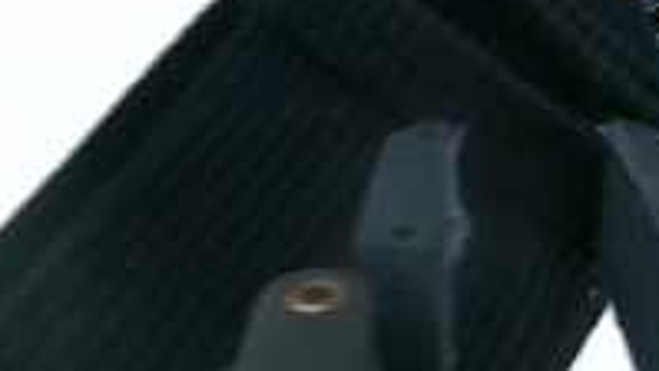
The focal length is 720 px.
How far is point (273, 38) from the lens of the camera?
3.97 inches

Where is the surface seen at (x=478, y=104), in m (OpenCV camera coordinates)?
(0.021, -0.011, 0.098)

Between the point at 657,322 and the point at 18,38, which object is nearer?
the point at 657,322

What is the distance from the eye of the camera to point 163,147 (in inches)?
3.96

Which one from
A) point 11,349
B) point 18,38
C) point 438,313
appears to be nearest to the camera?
point 438,313

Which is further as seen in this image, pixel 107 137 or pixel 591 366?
pixel 591 366

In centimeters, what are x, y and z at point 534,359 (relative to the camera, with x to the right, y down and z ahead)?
(2.8, 2.4, 9.7)

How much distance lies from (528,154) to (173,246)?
4.9cm

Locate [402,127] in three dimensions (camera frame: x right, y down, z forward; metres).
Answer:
(0.011, -0.008, 0.101)

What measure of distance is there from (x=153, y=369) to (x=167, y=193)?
0.072 feet

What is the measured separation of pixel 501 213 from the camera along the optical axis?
0.10 meters

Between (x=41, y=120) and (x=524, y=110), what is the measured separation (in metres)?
0.08

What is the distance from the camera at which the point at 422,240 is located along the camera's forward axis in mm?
71

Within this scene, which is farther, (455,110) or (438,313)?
(455,110)

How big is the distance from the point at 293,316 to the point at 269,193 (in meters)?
0.04

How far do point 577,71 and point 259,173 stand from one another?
4.7cm

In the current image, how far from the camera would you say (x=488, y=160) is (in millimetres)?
98

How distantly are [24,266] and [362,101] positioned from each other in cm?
4.9

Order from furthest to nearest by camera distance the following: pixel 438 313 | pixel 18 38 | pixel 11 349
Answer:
pixel 18 38 → pixel 11 349 → pixel 438 313

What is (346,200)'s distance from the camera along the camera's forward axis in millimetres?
101

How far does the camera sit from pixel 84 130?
12.9 centimetres

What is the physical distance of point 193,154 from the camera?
101 millimetres

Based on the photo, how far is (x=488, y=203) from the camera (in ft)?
0.32
